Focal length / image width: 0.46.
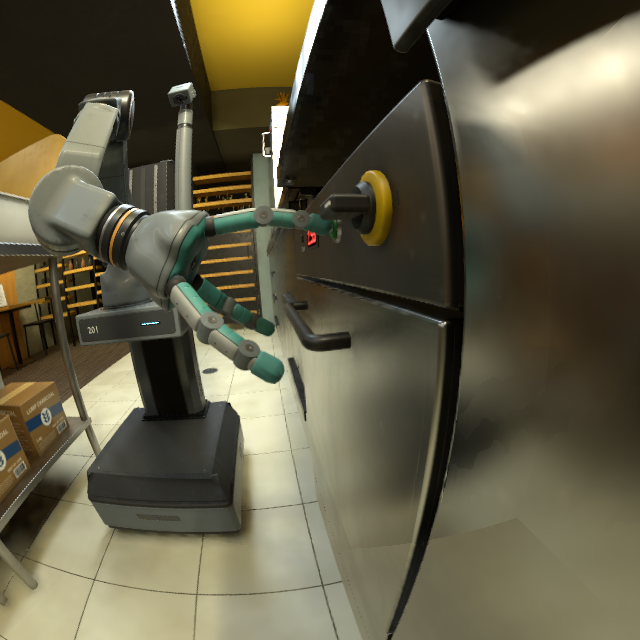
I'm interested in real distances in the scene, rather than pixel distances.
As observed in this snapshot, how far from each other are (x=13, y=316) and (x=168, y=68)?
3375 millimetres

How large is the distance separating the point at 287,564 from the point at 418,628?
0.69 meters

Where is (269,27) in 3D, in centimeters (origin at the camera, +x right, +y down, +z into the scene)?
(-36.9, -213.9, 134.7)

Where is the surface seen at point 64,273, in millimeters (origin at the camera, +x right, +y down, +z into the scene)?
(-3540, -644, 2923)

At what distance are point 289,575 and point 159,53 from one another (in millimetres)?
2529

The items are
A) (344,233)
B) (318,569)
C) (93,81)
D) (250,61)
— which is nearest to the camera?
(344,233)

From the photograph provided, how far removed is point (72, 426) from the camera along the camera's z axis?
830 mm

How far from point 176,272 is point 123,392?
6.862 feet

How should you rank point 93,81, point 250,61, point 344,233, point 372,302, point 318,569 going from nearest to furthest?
point 372,302
point 344,233
point 318,569
point 93,81
point 250,61

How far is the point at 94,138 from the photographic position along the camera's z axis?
225 mm

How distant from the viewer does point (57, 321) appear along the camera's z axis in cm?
80.4

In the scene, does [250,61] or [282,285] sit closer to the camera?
[282,285]

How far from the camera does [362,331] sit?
0.23 m

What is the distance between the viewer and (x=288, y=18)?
1.27 meters

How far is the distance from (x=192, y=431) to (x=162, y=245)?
851 millimetres

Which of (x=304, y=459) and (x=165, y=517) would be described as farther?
(x=304, y=459)

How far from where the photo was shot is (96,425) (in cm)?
126.6

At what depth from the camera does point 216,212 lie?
489.0cm

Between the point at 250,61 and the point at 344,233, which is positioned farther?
the point at 250,61

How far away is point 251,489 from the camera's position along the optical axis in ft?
3.00

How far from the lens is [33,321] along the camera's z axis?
9.236 feet

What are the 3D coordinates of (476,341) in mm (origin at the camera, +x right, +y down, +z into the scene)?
(50, 7, 83)

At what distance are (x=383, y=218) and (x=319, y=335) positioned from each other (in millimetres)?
135
